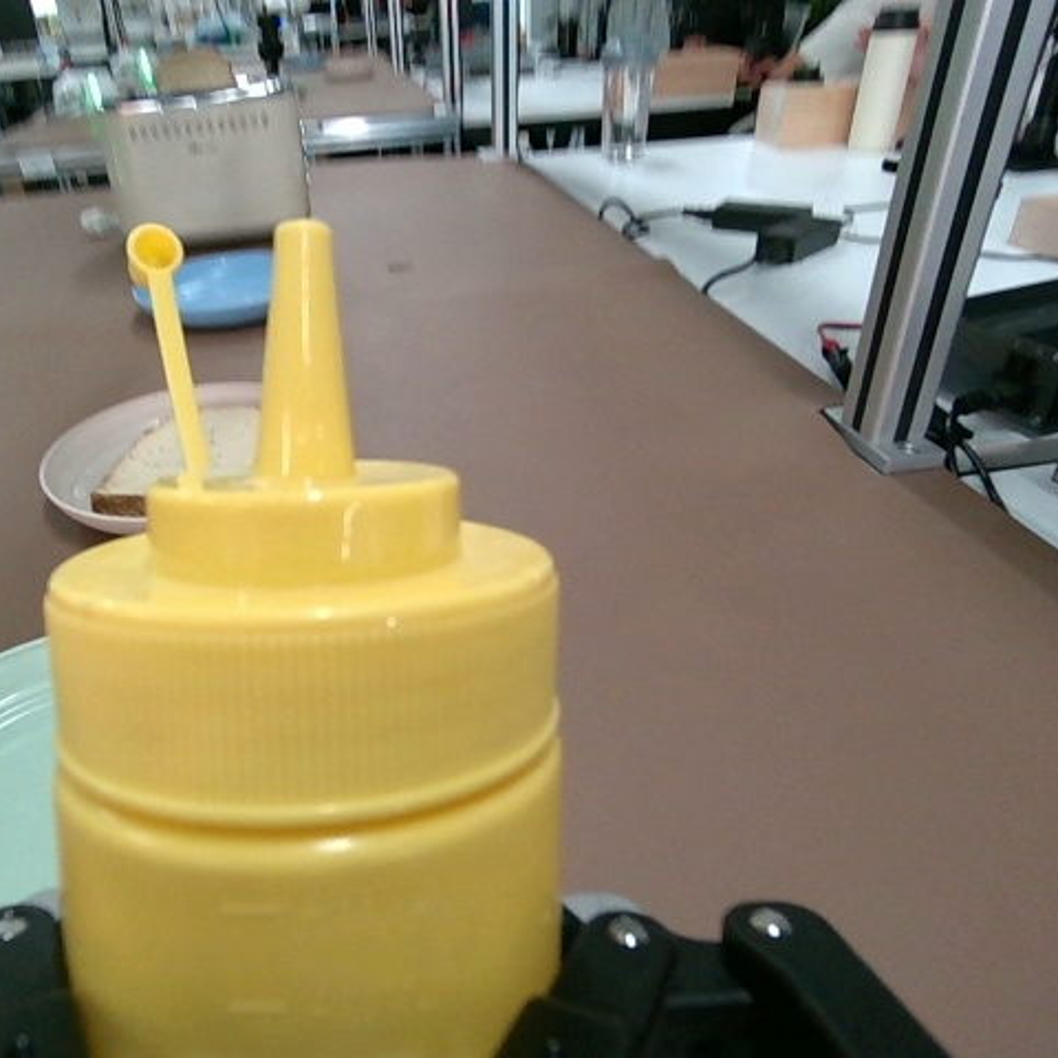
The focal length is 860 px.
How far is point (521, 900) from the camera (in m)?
0.09
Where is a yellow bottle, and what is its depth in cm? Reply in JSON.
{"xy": [307, 743], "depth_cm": 7.6}
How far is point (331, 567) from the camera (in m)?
0.08
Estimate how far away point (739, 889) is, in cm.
30.4
